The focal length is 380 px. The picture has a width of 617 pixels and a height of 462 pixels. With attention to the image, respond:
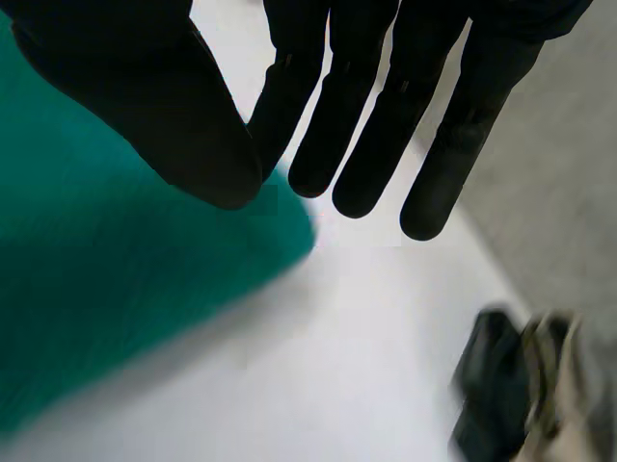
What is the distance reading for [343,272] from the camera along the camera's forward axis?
293mm

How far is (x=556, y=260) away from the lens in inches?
23.70

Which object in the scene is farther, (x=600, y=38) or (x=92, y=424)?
(x=600, y=38)

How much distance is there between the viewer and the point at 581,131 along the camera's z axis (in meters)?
0.56

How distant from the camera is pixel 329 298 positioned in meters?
0.27

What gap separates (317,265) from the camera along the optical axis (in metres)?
0.28

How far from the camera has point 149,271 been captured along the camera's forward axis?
183mm

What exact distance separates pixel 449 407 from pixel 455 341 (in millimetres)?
78

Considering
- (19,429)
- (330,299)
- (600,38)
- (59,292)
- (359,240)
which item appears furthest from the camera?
(600,38)

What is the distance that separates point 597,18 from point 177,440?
0.70 metres

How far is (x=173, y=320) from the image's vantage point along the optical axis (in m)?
0.18

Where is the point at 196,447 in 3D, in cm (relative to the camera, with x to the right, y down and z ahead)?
(-4.5, 9.2, 15.7)

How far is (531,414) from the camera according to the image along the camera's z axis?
0.27 meters

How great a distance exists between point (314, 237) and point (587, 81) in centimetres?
52.5

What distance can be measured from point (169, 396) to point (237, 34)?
34.8 cm

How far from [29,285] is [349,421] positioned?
0.581 feet

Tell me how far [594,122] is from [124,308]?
656 millimetres

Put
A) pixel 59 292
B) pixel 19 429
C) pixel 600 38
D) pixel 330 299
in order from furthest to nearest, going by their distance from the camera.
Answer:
pixel 600 38, pixel 330 299, pixel 59 292, pixel 19 429

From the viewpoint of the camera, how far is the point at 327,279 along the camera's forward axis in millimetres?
274

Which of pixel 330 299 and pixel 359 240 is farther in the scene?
pixel 359 240

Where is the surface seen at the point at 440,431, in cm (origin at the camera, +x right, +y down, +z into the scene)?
(9.7, 14.7, 27.2)

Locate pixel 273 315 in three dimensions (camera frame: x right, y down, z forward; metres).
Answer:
(-0.019, 0.051, 0.223)

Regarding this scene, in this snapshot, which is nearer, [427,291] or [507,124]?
[427,291]
